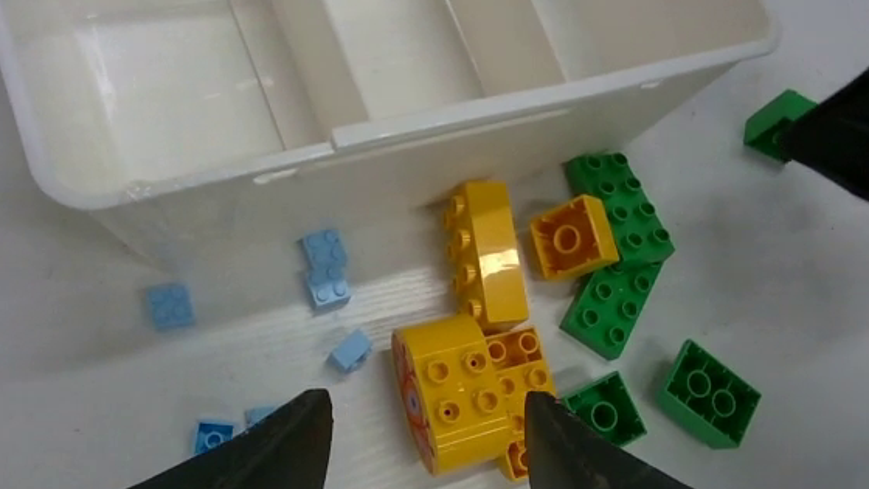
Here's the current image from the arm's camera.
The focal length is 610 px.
Input: If a scanner read the photo column by column starting from the right, which would it reach first: the yellow brick at (x=489, y=281) or the long green brick at (x=702, y=395)?
Output: the long green brick
Input: Sliding the camera sideways to centre the long green brick at (x=702, y=395), which way should it move, right or left?
Output: right
